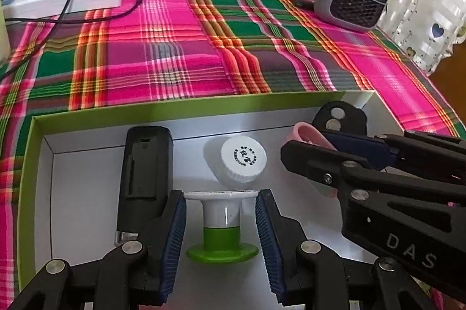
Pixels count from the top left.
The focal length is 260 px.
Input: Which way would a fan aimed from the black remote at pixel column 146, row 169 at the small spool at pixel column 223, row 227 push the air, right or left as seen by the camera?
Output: Right
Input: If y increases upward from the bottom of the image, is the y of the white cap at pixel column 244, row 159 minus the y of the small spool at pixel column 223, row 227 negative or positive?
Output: Positive
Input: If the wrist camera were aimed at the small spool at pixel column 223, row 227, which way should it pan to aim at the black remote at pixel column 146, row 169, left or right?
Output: Left
